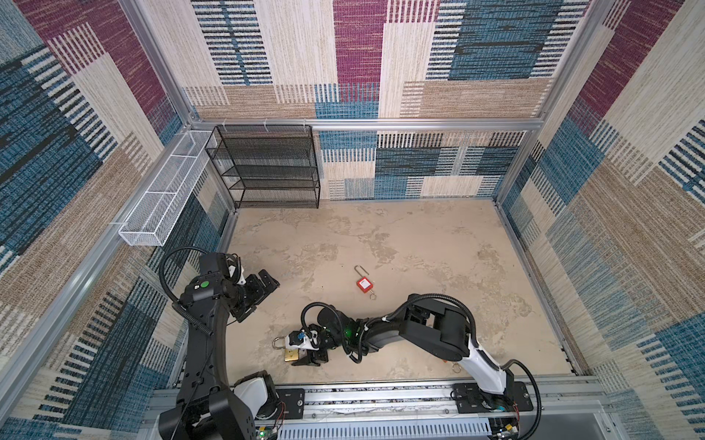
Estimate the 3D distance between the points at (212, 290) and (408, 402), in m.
0.594
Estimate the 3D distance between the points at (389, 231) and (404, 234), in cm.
6.4
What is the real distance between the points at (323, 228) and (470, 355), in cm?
73.2
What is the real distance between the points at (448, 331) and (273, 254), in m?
0.726
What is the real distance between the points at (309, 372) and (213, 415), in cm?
44.3
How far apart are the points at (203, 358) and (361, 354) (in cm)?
36.8
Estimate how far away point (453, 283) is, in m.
0.981
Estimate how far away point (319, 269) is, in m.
1.020
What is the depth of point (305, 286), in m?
0.974
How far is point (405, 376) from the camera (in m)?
0.787
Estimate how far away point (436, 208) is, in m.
1.217
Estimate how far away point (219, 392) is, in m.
0.392
